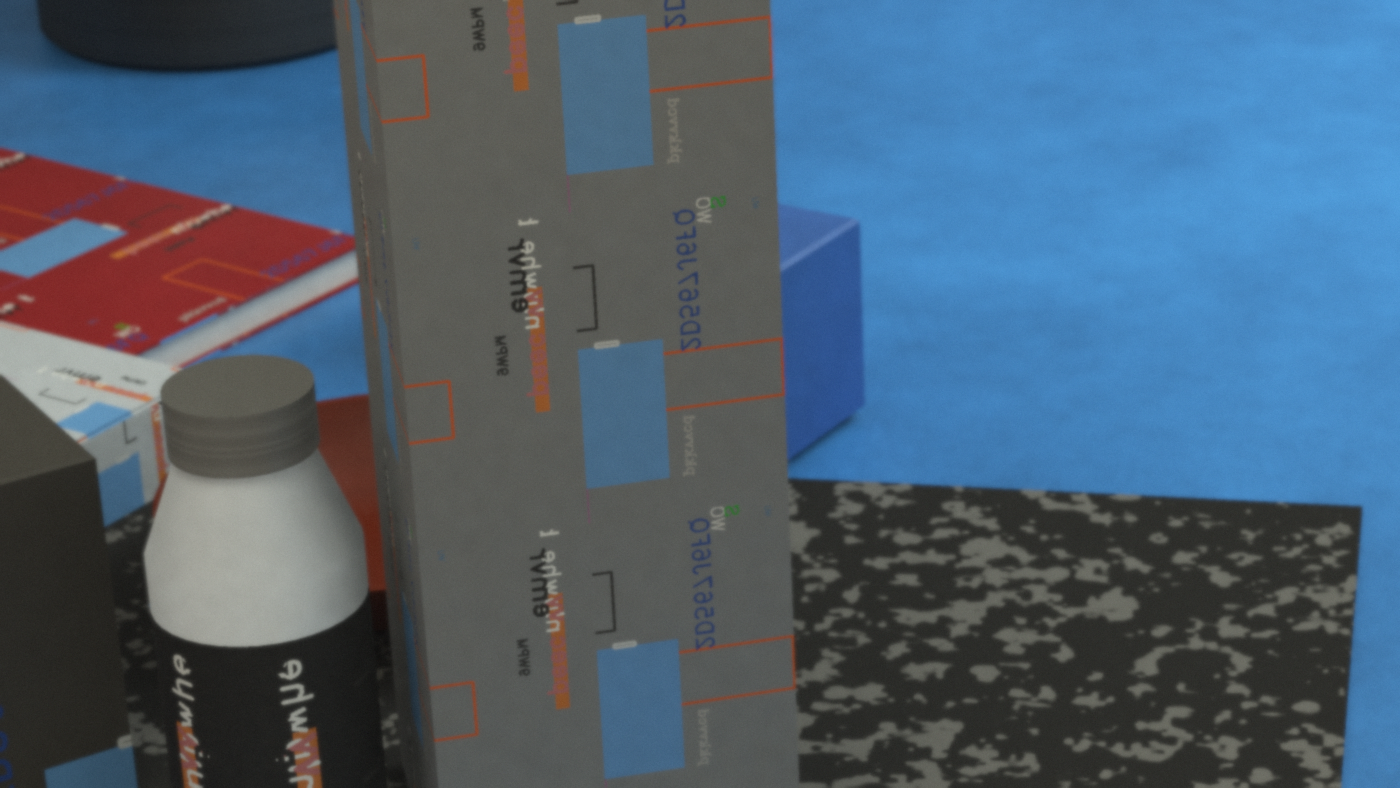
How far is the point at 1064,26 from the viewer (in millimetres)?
1231

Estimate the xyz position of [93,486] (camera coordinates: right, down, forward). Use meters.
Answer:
(-0.127, 0.019, 0.744)

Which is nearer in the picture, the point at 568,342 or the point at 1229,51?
the point at 568,342

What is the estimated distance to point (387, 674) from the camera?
819 mm

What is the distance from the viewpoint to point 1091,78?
1.180 meters

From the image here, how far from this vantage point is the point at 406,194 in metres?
0.652

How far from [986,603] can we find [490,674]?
0.587 ft

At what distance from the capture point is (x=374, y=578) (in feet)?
2.804

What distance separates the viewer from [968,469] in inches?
35.81

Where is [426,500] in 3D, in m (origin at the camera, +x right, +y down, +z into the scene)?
(-0.052, 0.020, 0.678)

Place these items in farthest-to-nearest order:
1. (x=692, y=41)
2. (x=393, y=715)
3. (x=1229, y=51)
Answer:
(x=1229, y=51), (x=393, y=715), (x=692, y=41)

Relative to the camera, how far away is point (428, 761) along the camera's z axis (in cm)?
71.7

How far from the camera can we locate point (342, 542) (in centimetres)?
69.6

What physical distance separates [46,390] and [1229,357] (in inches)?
12.50

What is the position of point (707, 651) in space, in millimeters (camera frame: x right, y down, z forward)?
(1, 51, 704)

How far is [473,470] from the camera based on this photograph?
0.678 m

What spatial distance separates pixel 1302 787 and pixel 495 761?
17.7cm

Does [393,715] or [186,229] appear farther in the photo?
[186,229]

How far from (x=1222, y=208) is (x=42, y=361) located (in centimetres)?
36.1

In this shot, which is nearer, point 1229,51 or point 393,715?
point 393,715

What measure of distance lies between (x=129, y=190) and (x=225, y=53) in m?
0.142

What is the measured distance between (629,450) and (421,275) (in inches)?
2.19

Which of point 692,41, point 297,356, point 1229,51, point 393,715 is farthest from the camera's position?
point 1229,51
